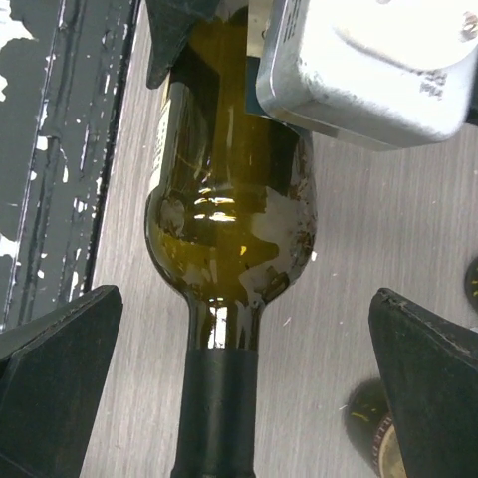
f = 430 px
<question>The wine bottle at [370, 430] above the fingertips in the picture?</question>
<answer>no</answer>
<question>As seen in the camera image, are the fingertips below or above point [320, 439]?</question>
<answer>above</answer>
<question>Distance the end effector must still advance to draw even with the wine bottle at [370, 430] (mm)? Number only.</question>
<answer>20</answer>
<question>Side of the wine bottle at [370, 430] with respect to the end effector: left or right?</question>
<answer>right</answer>
